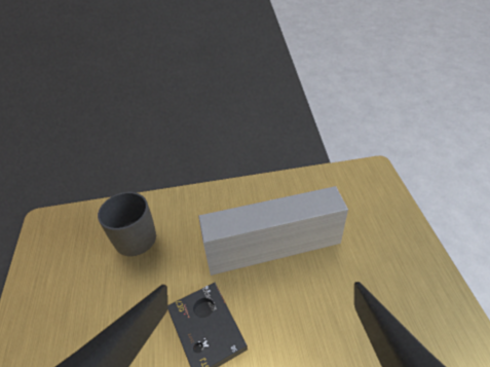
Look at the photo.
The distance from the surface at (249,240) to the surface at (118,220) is 0.145 m.
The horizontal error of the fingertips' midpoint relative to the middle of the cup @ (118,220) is 0.200 m.
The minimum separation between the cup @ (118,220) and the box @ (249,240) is 0.052 m.
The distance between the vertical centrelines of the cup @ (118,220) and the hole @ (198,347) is 0.137 m.
